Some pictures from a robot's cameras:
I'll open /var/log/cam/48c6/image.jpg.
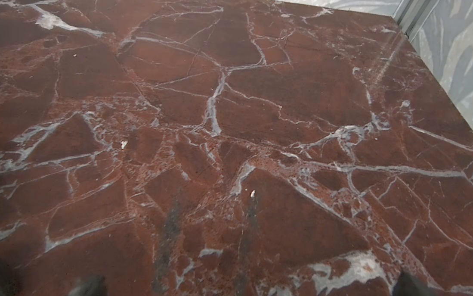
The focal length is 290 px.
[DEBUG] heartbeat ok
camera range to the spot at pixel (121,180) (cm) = 20.7
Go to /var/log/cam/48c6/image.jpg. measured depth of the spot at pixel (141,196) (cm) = 20.3
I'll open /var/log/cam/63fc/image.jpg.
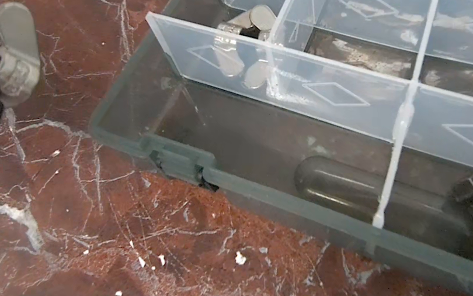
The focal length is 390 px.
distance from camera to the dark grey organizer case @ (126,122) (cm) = 23.2
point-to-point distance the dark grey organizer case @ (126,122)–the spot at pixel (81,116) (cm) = 6.1
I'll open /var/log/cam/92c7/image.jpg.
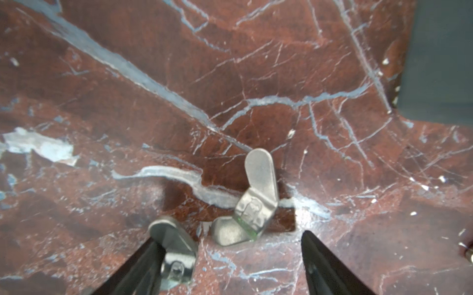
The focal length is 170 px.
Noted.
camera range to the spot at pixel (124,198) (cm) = 9.1
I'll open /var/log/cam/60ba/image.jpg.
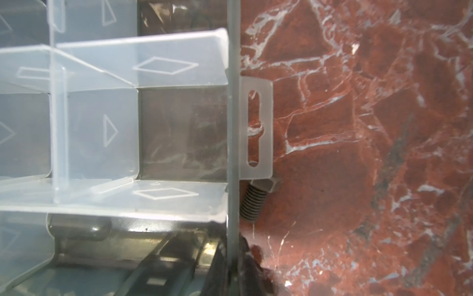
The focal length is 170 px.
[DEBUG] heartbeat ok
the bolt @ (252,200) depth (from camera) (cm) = 11.6
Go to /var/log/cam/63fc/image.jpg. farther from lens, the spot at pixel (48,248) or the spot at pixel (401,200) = spot at pixel (48,248)
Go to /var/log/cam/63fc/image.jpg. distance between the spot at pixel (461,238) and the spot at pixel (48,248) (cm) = 22.1
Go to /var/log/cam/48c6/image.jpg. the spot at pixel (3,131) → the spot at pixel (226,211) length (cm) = 16.7
